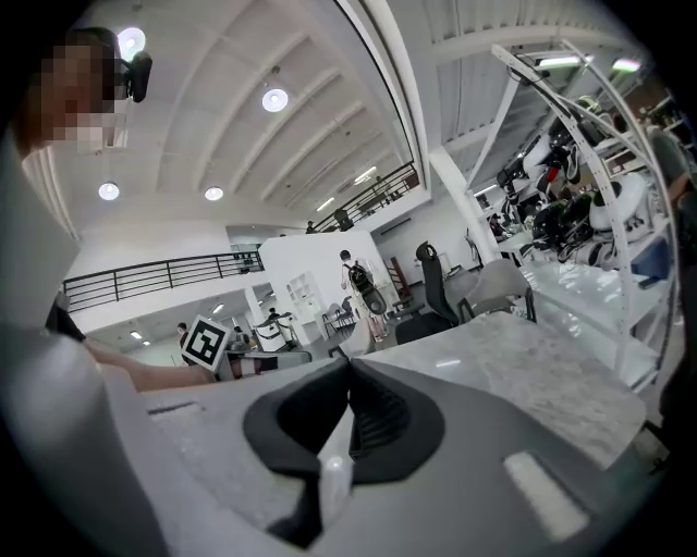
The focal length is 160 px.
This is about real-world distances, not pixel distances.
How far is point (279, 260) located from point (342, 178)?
539.2 cm

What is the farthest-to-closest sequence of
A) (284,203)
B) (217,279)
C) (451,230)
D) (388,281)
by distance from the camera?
(284,203)
(451,230)
(217,279)
(388,281)

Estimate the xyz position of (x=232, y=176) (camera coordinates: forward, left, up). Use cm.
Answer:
(476.1, 433.2, 373.6)

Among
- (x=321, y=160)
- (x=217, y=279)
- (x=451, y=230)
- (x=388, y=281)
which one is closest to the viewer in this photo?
(x=388, y=281)

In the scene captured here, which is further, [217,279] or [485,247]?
[217,279]

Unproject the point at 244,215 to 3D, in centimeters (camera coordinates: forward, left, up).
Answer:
(583.3, 429.7, 251.9)

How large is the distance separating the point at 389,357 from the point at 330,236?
12.528ft

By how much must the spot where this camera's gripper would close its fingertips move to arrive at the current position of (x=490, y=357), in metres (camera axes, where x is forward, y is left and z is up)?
(0.245, -0.407, -0.174)

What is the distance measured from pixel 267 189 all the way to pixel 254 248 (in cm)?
262.0

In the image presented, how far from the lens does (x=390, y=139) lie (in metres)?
4.765

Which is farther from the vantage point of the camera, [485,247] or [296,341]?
[296,341]

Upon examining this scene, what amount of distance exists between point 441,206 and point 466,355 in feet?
18.906

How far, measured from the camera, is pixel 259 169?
5.098 meters

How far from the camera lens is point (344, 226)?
19.283ft

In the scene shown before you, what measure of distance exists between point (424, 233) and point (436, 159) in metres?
3.418

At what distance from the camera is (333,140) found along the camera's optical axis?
16.603 feet

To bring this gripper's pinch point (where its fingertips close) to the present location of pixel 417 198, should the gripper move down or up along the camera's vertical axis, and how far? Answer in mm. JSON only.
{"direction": "up", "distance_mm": 2370}

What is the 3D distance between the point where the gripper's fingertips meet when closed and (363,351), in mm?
1118

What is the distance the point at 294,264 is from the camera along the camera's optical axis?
188.42 inches

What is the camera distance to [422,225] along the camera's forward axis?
5.167 meters

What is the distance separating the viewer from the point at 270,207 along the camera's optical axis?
696.3 centimetres

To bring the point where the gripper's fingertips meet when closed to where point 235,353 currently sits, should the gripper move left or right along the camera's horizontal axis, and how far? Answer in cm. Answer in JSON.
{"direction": "left", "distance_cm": 15.8}

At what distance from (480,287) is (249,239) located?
7891 millimetres

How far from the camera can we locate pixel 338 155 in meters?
5.850

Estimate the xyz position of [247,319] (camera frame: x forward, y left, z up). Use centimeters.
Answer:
(654.9, 454.7, -188.6)

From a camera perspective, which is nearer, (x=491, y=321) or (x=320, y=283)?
(x=491, y=321)

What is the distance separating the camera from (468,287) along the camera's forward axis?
10.394 feet
